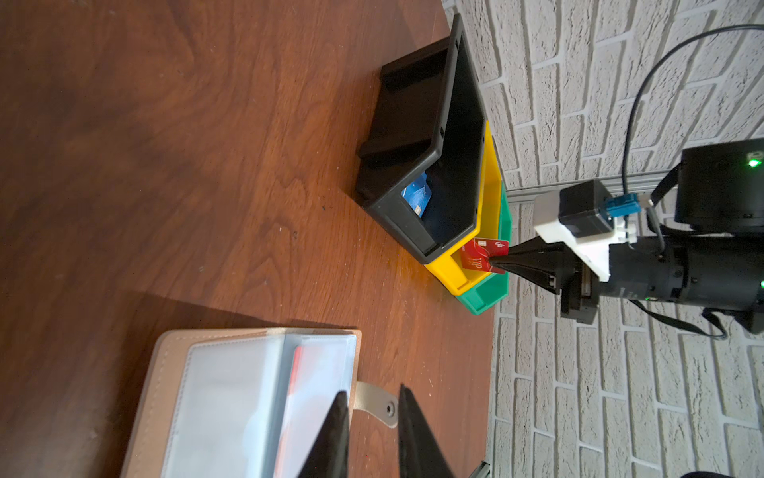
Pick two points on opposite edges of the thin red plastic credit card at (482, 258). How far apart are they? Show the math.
Physical size ≈ 4.2 cm
Edges: (481, 271), (485, 238)
Apparent size = √((485 − 481)² + (271 − 238)²) = 33 px
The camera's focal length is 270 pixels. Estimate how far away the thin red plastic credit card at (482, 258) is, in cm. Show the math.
Distance = focal length × physical size ÷ apparent size = 270 × 4.2 ÷ 33 = 34.4 cm
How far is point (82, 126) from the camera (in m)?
0.11
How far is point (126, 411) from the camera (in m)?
0.11
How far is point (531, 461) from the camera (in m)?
0.68
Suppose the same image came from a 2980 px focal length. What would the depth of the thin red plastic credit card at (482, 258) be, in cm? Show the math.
Distance = focal length × physical size ÷ apparent size = 2980 × 4.2 ÷ 33 = 379.3 cm
